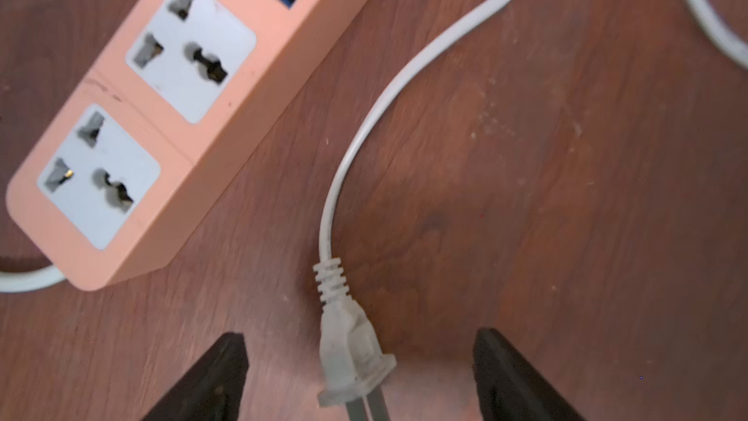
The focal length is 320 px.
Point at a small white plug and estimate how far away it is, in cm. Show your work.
Location: (356, 362)
Opposite edges: (320, 355), (383, 353)
Size in the image = sqrt((383 - 320)**2 + (355 - 353)**2) = 63 px
True size ~ 2.2 cm
Depth = focal length * true size / size in the image = 320 * 2.2 / 63 = 11.2 cm
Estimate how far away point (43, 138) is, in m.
0.10
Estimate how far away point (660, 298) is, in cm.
11.5
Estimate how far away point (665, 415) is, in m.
0.11
